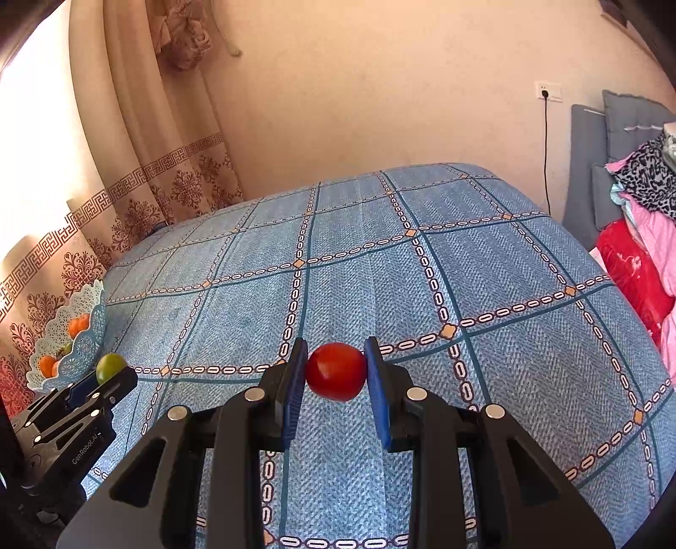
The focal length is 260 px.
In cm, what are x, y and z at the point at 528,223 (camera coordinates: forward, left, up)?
(23.6, -22.5, 6.4)

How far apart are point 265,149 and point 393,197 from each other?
0.875 m

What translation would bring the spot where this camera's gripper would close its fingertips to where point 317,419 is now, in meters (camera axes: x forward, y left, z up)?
(0.019, 0.013, -0.053)

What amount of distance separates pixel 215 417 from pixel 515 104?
4.424ft

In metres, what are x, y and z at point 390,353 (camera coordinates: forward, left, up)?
(0.172, -0.038, -0.051)

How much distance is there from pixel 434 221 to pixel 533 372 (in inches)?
7.69

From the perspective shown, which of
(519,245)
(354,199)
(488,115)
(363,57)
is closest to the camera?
(519,245)

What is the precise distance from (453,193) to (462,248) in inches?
4.85

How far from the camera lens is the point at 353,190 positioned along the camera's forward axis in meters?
0.417

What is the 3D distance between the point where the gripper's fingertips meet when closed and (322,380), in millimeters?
25

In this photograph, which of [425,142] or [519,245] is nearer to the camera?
[519,245]

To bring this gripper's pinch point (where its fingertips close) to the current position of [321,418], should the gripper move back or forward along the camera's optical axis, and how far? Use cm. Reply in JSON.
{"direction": "forward", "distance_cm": 1.9}

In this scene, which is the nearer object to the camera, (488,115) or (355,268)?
(355,268)

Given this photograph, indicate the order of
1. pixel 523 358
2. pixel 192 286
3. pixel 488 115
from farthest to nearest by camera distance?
1. pixel 488 115
2. pixel 192 286
3. pixel 523 358

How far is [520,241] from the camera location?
21.8 centimetres

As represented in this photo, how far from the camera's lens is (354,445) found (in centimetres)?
12.9

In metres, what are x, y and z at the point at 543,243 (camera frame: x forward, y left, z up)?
(0.205, -0.216, 0.037)

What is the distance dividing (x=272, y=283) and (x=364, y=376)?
18.2cm

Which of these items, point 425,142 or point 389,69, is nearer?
point 389,69

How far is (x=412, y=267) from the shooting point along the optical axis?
23.2 centimetres

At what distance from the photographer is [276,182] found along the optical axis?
1098 millimetres

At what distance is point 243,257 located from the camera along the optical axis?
31.8 centimetres

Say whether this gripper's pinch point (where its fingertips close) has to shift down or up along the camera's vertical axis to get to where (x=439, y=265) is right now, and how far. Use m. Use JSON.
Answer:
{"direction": "up", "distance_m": 0.048}

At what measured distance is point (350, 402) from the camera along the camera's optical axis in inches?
6.04

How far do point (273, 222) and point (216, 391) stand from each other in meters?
0.276

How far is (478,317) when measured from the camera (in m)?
0.167

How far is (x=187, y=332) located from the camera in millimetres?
239
